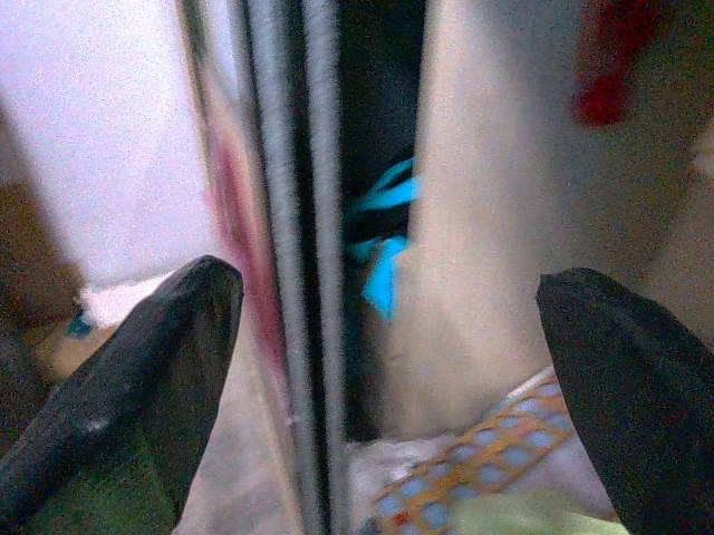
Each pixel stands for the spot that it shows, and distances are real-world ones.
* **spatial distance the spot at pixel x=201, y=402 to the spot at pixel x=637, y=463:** 0.070 m
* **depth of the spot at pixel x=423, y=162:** 0.377 m
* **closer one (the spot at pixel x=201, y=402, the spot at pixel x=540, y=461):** the spot at pixel x=201, y=402
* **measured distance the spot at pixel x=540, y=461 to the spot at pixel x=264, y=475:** 0.585 m
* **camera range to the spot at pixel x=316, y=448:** 0.518 m
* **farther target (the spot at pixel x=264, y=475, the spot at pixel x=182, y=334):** the spot at pixel x=264, y=475
